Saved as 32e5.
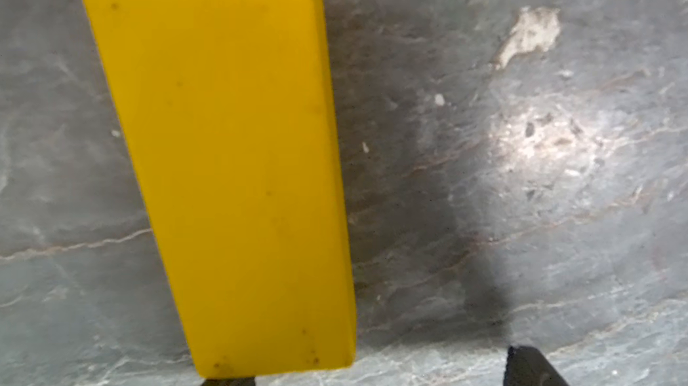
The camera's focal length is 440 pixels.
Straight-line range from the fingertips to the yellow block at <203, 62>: 73 mm.
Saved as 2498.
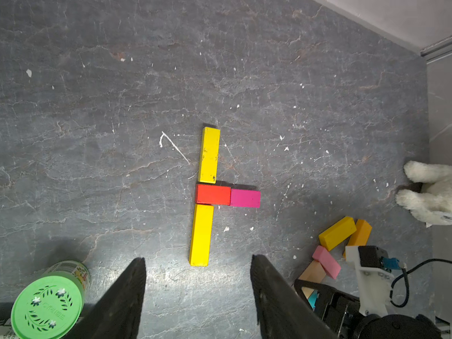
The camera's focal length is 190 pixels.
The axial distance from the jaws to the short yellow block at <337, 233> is 223 mm.
